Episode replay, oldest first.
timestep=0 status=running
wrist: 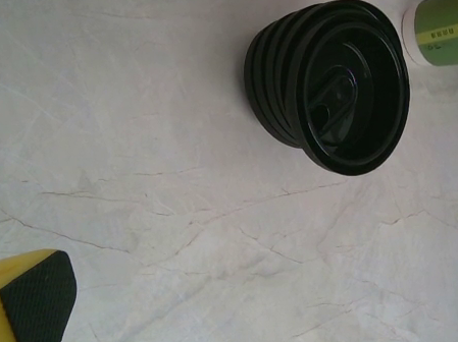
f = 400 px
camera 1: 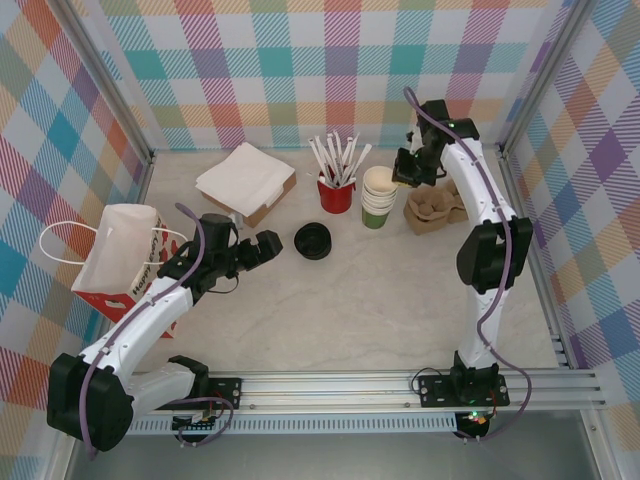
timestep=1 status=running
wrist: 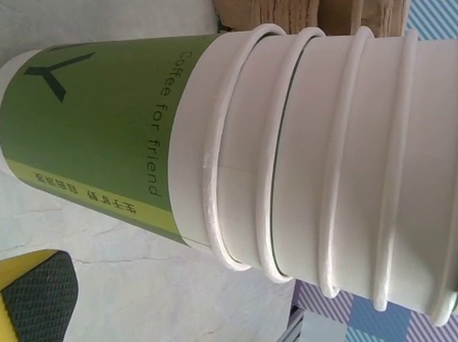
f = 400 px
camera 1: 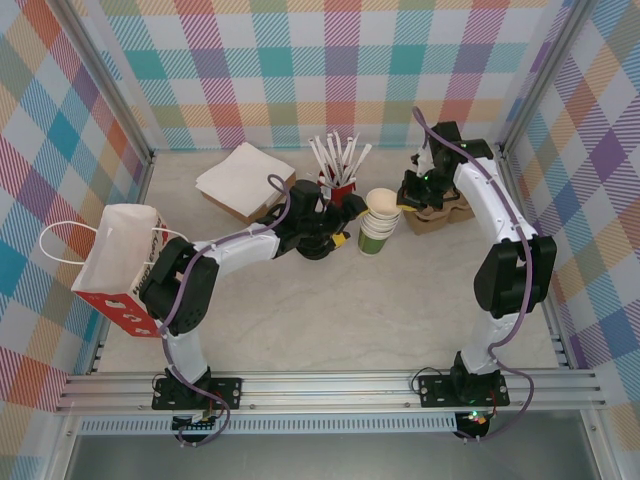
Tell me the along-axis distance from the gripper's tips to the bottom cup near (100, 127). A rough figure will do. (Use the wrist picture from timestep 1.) Along the tool axis, the bottom cup near (100, 127) sits beyond the tool tip by 4 centimetres.
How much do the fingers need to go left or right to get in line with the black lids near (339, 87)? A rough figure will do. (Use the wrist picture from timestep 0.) Measured left/right from the fingertips, the black lids near (339, 87) sits 4 centimetres right.
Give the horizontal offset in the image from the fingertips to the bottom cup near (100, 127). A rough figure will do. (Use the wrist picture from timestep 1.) The horizontal offset in the image from the tool tip to the bottom cup near (100, 127) is 5 centimetres left.
